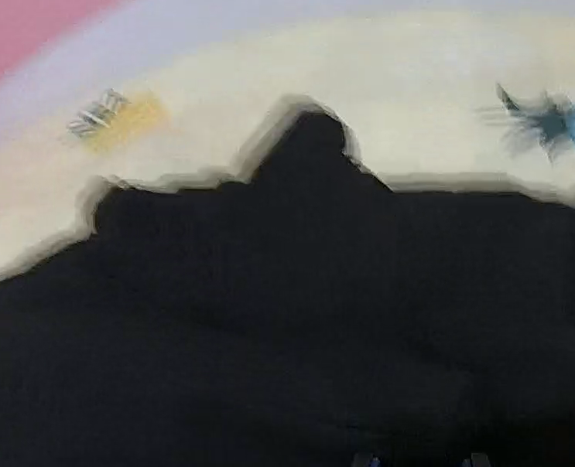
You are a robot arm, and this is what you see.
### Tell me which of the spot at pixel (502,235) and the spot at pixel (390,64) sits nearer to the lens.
spot at pixel (502,235)

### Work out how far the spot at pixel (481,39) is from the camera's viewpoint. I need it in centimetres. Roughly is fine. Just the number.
43

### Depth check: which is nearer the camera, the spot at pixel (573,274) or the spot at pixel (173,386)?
spot at pixel (573,274)

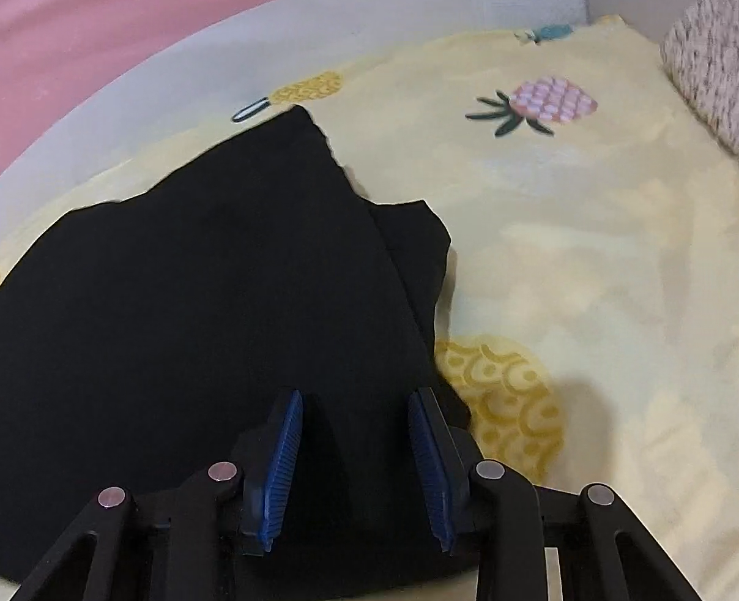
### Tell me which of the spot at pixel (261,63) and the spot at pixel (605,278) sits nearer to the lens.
spot at pixel (605,278)

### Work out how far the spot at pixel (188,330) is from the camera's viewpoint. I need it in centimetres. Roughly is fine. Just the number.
15

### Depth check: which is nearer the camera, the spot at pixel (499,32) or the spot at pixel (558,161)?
spot at pixel (558,161)

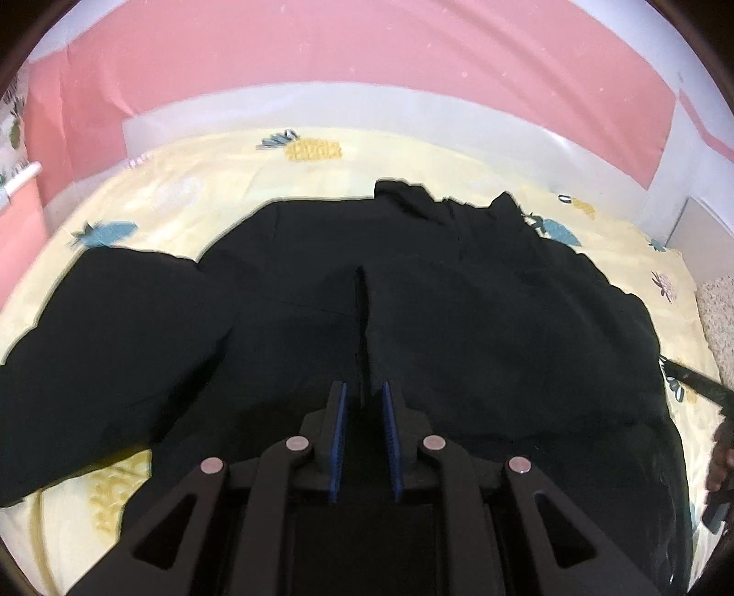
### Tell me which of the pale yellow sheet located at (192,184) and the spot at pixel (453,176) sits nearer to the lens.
pale yellow sheet located at (192,184)

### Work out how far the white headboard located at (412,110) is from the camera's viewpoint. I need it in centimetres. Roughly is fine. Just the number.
52

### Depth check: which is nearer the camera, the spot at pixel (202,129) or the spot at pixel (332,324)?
spot at pixel (332,324)

